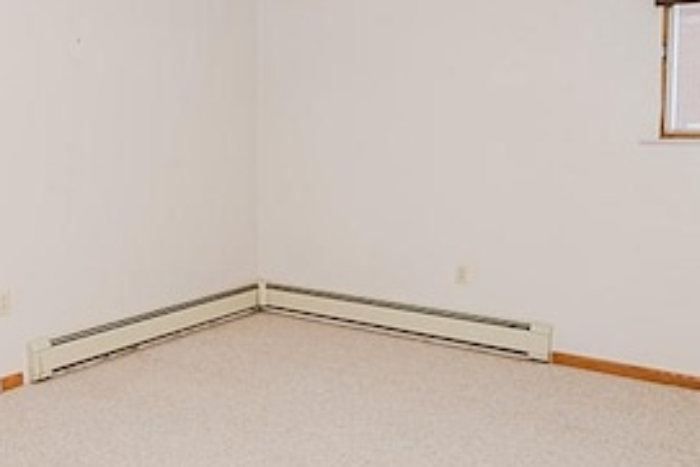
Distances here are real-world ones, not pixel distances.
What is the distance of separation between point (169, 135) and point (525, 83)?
2.10 m

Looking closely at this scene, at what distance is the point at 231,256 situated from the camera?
4.92 m

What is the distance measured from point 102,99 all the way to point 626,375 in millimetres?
3135

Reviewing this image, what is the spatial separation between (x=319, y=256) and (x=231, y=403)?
1.73 metres

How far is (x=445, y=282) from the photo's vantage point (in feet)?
14.8

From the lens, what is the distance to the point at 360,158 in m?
4.70

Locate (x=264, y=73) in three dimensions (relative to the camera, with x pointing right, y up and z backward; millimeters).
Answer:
(-627, 1146, -4985)

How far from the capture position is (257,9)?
493 cm

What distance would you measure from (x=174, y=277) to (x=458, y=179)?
6.04 feet

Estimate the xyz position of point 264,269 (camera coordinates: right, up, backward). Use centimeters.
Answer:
(-65, -25, -520)

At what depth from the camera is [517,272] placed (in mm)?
4291

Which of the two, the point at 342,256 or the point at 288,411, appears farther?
the point at 342,256

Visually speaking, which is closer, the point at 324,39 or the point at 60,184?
the point at 60,184

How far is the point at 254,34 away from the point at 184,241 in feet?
5.15

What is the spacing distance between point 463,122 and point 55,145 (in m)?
2.34

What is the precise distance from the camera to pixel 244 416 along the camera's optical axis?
3235 millimetres

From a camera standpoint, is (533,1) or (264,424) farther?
(533,1)

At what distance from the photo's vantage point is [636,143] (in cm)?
389

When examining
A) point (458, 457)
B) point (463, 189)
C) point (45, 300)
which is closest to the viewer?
point (458, 457)

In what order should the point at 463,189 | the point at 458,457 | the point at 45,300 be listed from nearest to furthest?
the point at 458,457, the point at 45,300, the point at 463,189

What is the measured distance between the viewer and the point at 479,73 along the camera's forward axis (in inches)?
167

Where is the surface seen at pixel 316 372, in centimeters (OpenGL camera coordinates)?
(-21, -72, -387)

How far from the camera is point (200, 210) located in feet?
15.1
